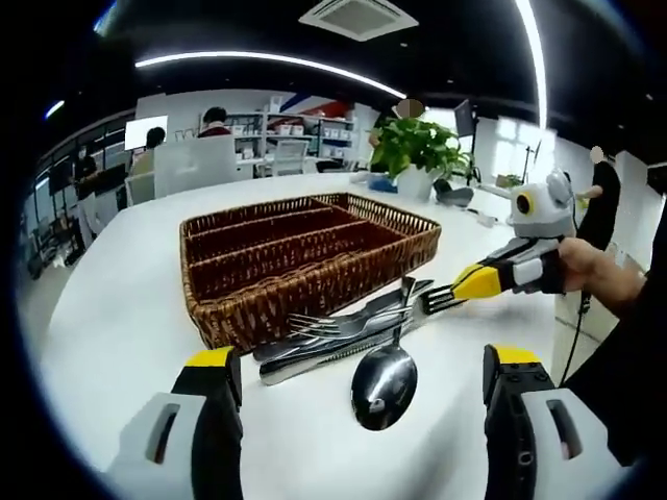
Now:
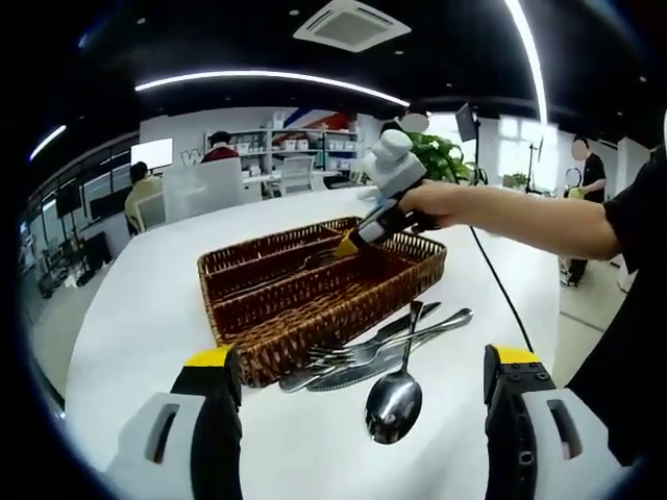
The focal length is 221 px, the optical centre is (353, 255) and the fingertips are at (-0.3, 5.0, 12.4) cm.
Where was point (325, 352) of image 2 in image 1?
[308, 321]
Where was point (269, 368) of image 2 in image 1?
[242, 335]
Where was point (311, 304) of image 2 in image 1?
[295, 272]
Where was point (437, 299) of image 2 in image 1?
[430, 277]
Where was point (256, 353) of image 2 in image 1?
[229, 314]
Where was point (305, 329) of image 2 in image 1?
[286, 290]
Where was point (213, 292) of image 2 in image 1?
[191, 253]
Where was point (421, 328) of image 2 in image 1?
[414, 302]
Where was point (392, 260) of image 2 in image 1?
[384, 233]
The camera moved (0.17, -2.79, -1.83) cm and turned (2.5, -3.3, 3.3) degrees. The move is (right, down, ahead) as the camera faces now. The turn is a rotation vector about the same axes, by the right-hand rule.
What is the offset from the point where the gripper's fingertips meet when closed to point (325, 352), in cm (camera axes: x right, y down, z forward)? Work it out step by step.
Match in image 1: (308, 321)
Lens distortion: too large to triangulate
Depth by eye: about 20.4 cm
Right of the camera: about -2.8 cm
Down from the camera: about 9.7 cm
From the fingertips = (right, down, depth) - fingertips = (-2.8, 9.7, 20.4) - (-0.3, 5.0, 12.4) = (-2.5, 4.7, 8.0) cm
Would the fingertips close on that exact spot? no
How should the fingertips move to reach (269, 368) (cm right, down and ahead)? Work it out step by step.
Match in image 1: (242, 335)
Lens distortion: too large to triangulate
Depth by eye: about 16.4 cm
Right of the camera: about -7.3 cm
Down from the camera: about 9.8 cm
From the fingertips = (right, down, depth) - fingertips = (-7.3, 9.8, 16.4) - (-0.3, 5.0, 12.4) = (-7.0, 4.8, 4.0) cm
Would the fingertips close on that exact spot? no
